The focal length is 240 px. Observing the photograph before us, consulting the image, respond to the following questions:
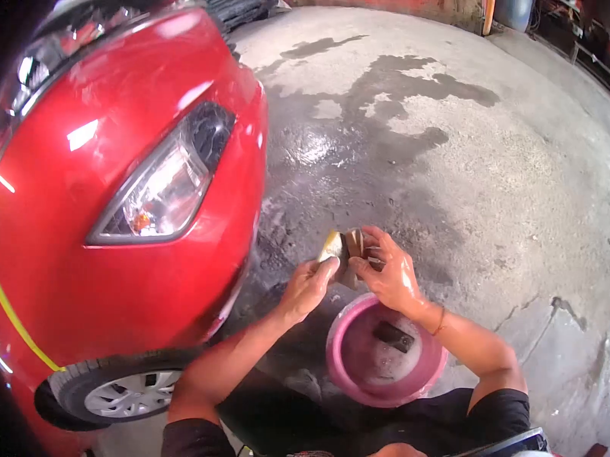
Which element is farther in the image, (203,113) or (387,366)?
(387,366)

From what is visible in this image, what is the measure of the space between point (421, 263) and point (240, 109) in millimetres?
706

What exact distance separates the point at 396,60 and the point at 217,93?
160.1 cm

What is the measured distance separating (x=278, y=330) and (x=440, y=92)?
1.476 m

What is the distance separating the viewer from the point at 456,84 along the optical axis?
1061 mm

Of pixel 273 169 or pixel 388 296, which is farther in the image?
pixel 273 169

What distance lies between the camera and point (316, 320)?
2.420ft

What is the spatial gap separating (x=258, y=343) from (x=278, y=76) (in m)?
1.746

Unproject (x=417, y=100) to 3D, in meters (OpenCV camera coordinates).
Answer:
(0.602, -0.729, 1.054)

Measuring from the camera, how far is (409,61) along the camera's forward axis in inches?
50.05

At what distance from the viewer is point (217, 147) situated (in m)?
0.390

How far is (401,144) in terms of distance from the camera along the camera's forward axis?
0.939 m

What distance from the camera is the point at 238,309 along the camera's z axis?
84.2cm

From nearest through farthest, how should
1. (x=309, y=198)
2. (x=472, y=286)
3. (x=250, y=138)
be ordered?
(x=250, y=138) < (x=472, y=286) < (x=309, y=198)

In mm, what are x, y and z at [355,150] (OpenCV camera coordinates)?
(217, -347, 977)

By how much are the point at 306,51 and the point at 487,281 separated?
213.0 centimetres

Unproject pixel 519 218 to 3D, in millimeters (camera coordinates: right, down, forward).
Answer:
(863, -47, 654)

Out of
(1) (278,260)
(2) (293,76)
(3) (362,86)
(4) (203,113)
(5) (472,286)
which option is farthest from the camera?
(2) (293,76)

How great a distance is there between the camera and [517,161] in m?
0.751

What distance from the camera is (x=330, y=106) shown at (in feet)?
3.774

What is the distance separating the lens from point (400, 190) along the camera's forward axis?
84.9 cm

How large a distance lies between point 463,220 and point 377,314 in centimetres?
48.8

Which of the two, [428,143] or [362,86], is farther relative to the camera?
[362,86]
